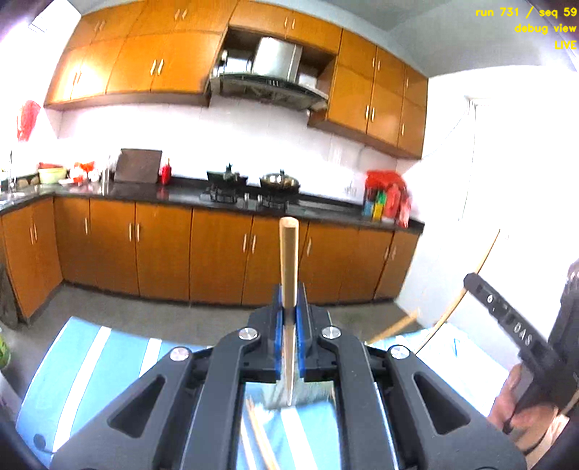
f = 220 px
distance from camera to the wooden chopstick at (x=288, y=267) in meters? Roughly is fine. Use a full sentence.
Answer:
From the lens, the wooden chopstick at (x=288, y=267) is about 0.1 m away.
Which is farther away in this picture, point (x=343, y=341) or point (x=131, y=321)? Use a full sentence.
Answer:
In terms of distance to the camera, between point (x=343, y=341) and point (x=131, y=321) the larger belongs to point (x=131, y=321).
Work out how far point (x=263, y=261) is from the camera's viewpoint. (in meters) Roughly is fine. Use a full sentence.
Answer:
Measured from the camera, point (x=263, y=261) is 1.5 m away.
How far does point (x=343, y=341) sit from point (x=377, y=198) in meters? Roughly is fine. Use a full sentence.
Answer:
The Euclidean distance from point (x=377, y=198) to point (x=343, y=341) measures 2.2 m.
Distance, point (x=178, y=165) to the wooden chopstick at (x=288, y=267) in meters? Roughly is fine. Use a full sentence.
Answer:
distance from point (x=178, y=165) to the wooden chopstick at (x=288, y=267) is roughly 1.9 m
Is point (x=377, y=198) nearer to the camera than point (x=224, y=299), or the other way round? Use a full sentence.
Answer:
Between point (x=224, y=299) and point (x=377, y=198), the one closer to the camera is point (x=224, y=299).
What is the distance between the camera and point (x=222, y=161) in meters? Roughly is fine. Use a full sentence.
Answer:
In camera coordinates, point (x=222, y=161) has a depth of 1.7 m.
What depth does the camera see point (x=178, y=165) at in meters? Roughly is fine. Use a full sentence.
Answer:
From where the picture was taken, point (x=178, y=165) is about 1.6 m away.
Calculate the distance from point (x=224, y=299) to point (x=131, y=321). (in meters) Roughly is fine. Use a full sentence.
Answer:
The distance from point (x=224, y=299) to point (x=131, y=321) is 0.7 m.
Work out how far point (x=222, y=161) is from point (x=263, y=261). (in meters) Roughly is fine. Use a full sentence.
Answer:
The Euclidean distance from point (x=222, y=161) to point (x=263, y=261) measures 0.9 m.
